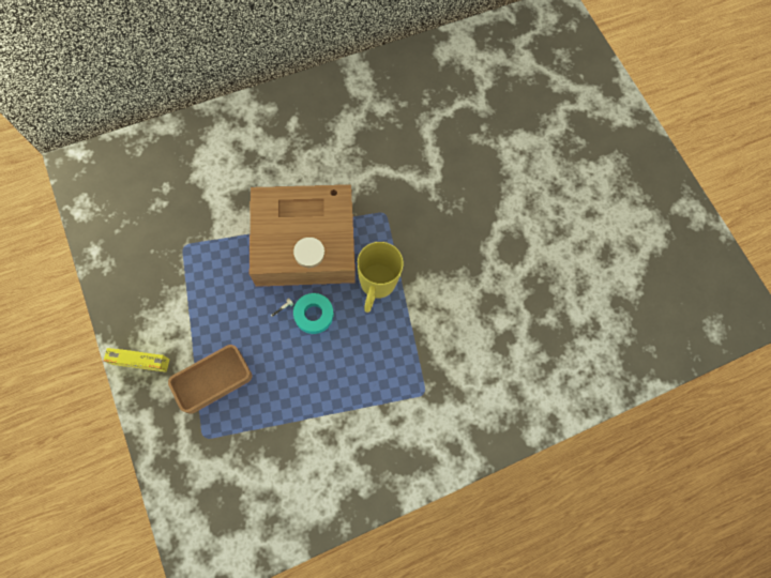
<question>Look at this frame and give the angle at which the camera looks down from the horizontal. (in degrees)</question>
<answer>72</answer>
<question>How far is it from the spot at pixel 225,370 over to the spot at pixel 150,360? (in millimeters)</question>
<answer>120</answer>
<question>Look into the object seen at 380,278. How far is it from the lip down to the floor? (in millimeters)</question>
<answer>91</answer>
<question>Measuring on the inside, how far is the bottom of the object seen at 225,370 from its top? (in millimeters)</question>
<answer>22</answer>
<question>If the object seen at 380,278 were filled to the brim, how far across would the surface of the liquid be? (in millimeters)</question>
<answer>73</answer>
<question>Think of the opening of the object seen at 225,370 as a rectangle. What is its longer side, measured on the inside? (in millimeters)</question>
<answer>115</answer>
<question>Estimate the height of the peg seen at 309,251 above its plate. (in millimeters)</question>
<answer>12</answer>
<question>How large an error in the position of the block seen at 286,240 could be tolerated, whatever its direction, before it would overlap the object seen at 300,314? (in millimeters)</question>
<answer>23</answer>
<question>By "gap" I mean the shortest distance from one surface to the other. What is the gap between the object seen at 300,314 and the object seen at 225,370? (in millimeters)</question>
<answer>106</answer>
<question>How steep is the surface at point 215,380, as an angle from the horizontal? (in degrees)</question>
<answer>0</answer>
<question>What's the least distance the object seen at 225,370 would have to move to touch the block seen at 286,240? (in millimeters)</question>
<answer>115</answer>
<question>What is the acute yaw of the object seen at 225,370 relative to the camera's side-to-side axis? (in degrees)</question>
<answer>31</answer>
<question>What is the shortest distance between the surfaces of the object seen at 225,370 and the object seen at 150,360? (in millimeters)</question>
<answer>20</answer>
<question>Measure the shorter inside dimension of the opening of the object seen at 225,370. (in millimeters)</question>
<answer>59</answer>
